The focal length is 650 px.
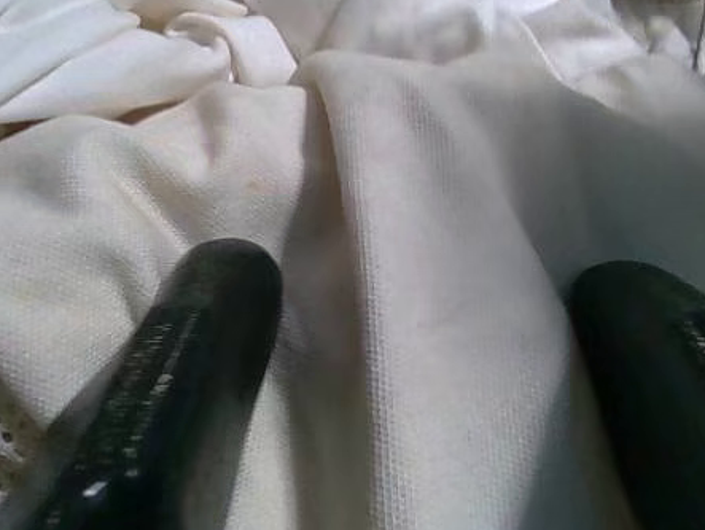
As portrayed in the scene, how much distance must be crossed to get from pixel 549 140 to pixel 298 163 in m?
0.045

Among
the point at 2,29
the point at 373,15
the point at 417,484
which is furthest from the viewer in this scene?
the point at 373,15

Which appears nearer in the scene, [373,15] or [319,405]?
[319,405]

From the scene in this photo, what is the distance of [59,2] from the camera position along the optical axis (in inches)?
4.96

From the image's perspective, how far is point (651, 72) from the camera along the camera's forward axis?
0.438 feet

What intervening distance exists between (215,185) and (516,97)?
0.183 ft

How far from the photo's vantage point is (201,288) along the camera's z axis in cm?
9.2

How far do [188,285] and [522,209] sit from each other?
0.055 metres

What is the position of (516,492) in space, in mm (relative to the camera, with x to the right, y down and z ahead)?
(20, 27, 78)

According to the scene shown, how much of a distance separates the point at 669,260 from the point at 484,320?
0.119ft

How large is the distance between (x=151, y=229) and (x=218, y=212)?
1.1 cm

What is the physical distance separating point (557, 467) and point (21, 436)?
0.067 m

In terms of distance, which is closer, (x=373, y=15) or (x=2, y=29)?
(x=2, y=29)

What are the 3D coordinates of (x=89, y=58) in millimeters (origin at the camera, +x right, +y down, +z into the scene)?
(-51, -40, 124)

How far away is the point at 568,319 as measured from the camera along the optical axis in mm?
96

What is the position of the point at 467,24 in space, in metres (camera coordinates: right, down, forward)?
(0.027, -0.057, 0.150)

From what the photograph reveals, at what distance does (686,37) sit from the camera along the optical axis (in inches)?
8.19

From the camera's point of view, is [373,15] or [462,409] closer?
[462,409]

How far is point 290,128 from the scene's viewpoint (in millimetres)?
114

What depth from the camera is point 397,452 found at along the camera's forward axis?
2.95 inches

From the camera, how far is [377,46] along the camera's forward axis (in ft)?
0.498

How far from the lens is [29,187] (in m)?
0.100

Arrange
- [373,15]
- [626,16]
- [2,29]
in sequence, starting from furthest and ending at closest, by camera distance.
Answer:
[626,16] → [373,15] → [2,29]
